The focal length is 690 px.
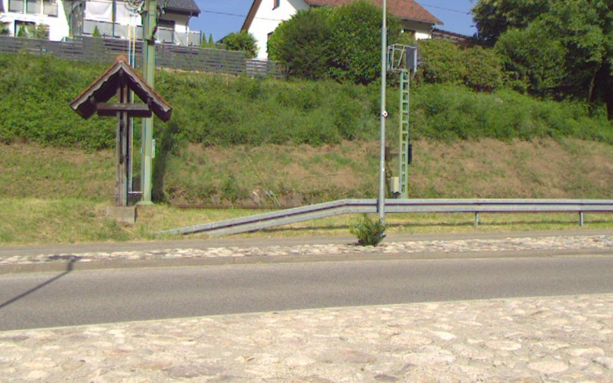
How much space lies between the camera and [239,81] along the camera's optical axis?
3416cm

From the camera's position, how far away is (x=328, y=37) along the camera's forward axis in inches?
1488

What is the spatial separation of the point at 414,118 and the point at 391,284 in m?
29.1

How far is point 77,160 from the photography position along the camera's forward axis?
26098 mm

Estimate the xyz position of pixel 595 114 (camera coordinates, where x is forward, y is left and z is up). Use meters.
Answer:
(45.66, -18.44, 4.82)

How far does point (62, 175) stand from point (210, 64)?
43.5 feet

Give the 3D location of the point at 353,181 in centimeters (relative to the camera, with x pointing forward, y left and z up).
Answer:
(3026, -199, 43)

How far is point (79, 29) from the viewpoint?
1292 inches

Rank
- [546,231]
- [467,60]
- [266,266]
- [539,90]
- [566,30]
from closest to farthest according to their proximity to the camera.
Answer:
[266,266] → [546,231] → [467,60] → [539,90] → [566,30]

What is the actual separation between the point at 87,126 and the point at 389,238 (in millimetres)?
18397

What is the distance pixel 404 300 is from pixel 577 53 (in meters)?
43.9

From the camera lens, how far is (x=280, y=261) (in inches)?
402

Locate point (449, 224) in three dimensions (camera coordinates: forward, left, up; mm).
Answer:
(17582, -3548, -782)

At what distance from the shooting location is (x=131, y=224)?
1313cm

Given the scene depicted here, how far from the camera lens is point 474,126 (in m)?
37.8

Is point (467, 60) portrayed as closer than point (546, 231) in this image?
No

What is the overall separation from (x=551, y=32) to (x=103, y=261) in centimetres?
4135

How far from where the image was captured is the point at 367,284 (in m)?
8.60

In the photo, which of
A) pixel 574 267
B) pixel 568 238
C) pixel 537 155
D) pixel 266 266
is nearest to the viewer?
pixel 266 266

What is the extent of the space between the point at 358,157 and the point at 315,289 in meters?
24.1

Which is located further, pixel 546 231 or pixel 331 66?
pixel 331 66

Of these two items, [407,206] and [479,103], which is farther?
[479,103]

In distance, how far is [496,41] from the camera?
45058mm
